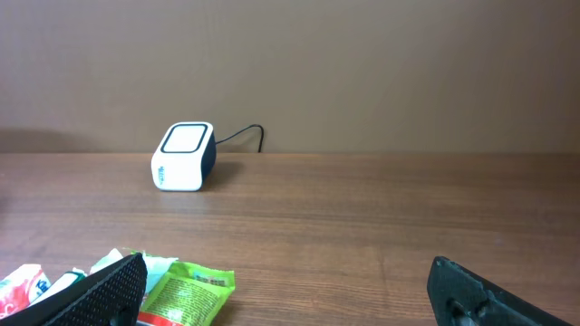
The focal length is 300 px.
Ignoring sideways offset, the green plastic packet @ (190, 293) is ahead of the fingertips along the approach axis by 0.119 m.
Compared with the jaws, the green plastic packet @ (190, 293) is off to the left.
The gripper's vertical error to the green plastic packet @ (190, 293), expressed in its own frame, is 0.148 m down.
